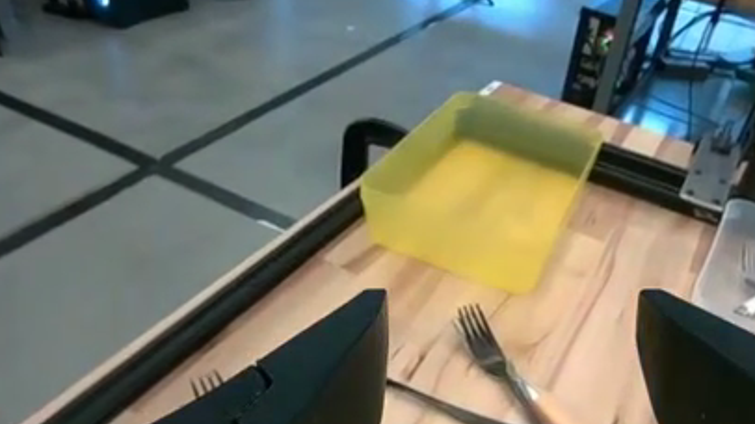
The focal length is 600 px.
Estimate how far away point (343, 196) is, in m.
0.611
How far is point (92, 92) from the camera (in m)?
2.408
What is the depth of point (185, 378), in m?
0.433
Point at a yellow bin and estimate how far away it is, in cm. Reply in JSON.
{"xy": [471, 194], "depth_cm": 67.2}
